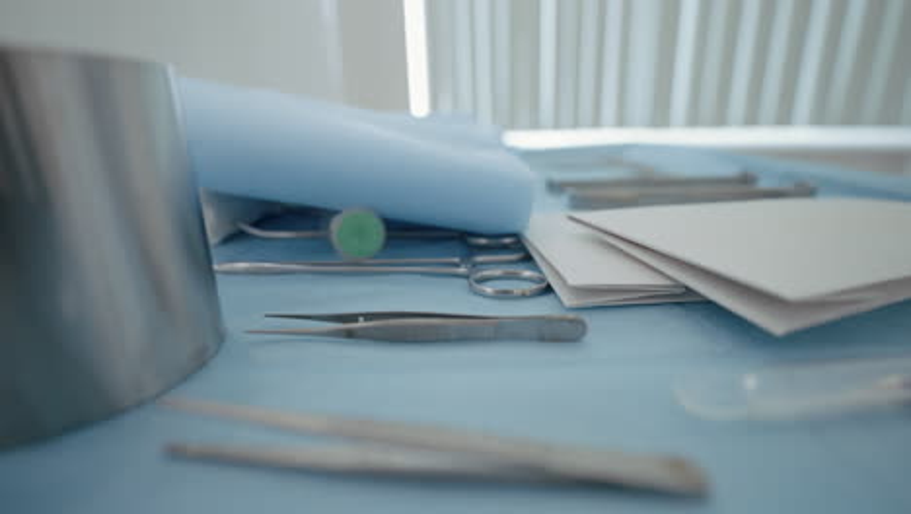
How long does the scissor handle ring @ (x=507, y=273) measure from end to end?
about 3.4 centimetres
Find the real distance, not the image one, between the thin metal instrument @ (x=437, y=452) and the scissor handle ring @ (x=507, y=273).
about 12.1 centimetres
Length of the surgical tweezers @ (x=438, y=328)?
about 11.3 centimetres
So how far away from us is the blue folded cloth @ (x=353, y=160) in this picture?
about 25.6 centimetres
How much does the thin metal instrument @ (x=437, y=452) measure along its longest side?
about 12.8 centimetres
